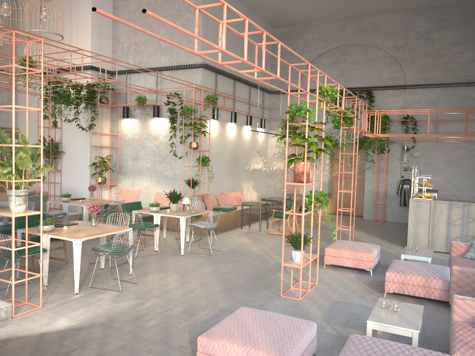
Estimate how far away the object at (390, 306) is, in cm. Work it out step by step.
Endpoints: (381, 304), (400, 307)
True size ≈ 22.2 cm
Size in the image = √((400 − 381)² + (307 − 304)²) = 19 px
Focal length ≈ 410 px
Depth = focal length × true size / size in the image = 410 × 22.2 / 19 = 479.1 cm
